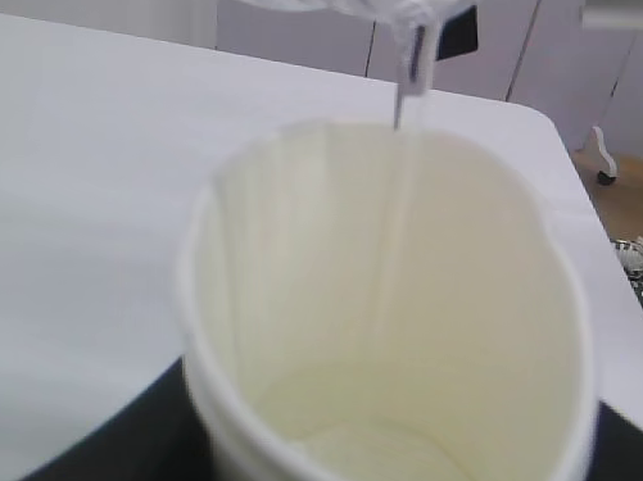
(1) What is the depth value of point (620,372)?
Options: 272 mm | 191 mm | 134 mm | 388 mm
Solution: 272 mm
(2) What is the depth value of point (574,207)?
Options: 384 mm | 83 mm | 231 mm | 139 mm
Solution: 384 mm
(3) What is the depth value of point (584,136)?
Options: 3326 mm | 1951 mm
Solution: 1951 mm
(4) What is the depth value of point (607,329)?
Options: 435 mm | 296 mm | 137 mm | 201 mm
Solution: 296 mm
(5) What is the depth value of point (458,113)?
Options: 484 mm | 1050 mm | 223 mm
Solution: 484 mm
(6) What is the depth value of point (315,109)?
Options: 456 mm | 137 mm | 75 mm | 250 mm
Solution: 456 mm
